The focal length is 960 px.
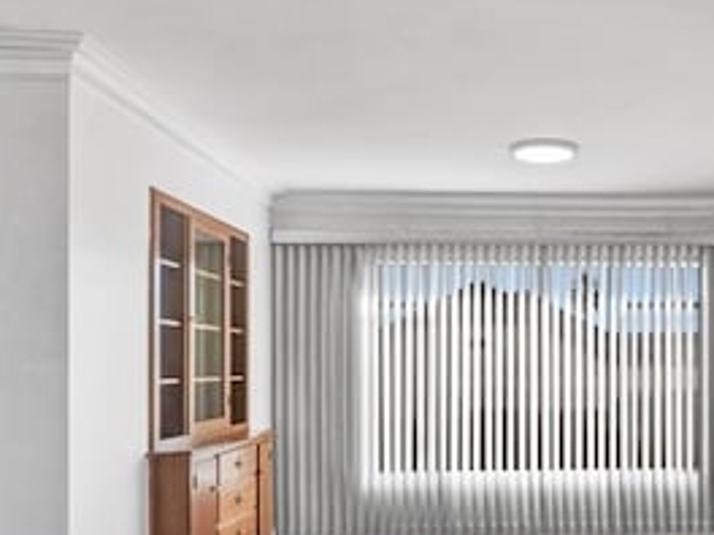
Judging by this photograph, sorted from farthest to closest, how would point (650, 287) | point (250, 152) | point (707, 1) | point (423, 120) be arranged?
point (650, 287) → point (250, 152) → point (423, 120) → point (707, 1)

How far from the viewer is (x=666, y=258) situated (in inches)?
278

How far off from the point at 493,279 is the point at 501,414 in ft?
3.37

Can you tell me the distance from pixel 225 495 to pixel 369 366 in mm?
2042

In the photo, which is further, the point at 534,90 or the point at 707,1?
the point at 534,90

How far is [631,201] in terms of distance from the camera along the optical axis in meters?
7.01

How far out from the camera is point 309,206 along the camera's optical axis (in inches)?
290

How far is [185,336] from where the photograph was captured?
5.43 meters

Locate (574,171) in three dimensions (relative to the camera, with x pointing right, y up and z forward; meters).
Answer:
(1.41, 0.62, 6.13)

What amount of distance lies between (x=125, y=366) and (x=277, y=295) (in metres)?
2.81

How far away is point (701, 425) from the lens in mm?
6906

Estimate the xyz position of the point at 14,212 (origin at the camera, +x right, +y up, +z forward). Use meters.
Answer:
(-1.32, 0.20, 4.15)

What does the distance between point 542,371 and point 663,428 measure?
1.04m

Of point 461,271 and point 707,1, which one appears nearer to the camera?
point 707,1

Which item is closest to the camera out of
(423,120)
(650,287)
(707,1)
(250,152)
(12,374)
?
(707,1)

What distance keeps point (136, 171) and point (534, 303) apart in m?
3.36

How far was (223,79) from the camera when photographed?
4534mm

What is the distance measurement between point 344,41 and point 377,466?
4100 mm

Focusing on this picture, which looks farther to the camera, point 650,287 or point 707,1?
point 650,287

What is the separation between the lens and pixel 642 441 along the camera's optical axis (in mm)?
6975

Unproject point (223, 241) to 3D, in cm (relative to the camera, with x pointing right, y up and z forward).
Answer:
(-79, 14, 619)

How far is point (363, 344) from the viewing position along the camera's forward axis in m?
7.32

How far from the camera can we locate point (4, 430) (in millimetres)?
4062
